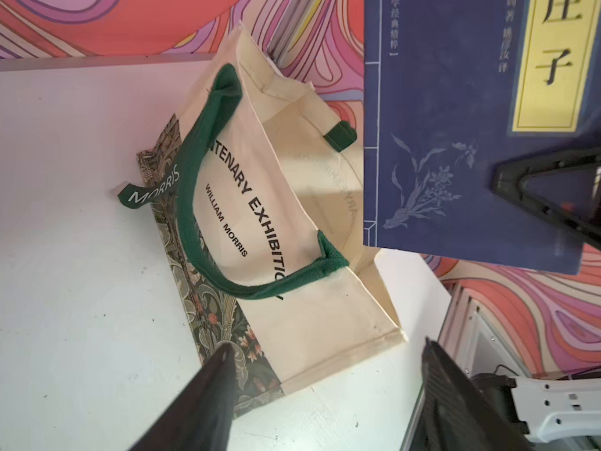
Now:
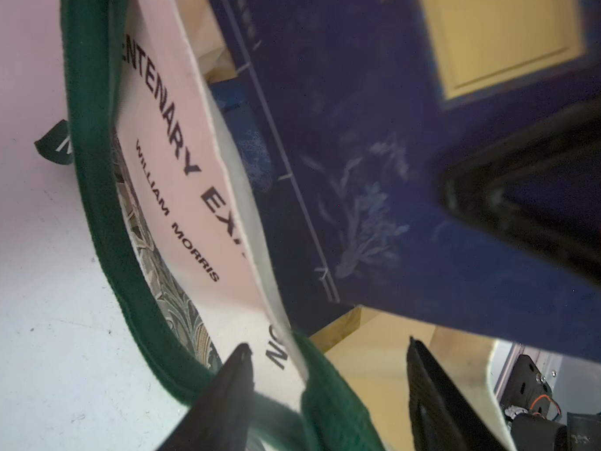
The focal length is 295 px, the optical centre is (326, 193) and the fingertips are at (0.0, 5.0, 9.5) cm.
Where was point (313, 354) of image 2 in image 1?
[323, 239]
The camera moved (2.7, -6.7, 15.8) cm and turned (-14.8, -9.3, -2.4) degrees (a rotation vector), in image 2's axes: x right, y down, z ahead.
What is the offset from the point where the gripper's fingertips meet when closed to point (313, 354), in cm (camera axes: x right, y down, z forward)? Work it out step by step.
In image 1: (323, 239)
Lens distortion: small
Corrected for the turn = (323, 239) rotated by (14.8, 9.3, 2.4) degrees = (371, 163)
Disparity in y = 163 - 354 = -191 px
Pixels from centre = 163 - 193 = -30 px
Depth = (focal length × move down - pixels from centre × move ahead) / disparity = (295 × (-6.7) - (-30) × 15.8) / (-191) = (-1976.5 - (-474)) / (-191) = -1502.5 / (-191) = 7.9 cm
Right of the camera ≈ -0.4 cm
Down from the camera ≈ 4.1 cm
Offset = (right, down, depth) - fingertips = (-0.4, 4.1, 7.9) - (0.0, 5.0, 9.5) = (-0.4, -0.9, -1.6) cm
Between the fingers? maybe
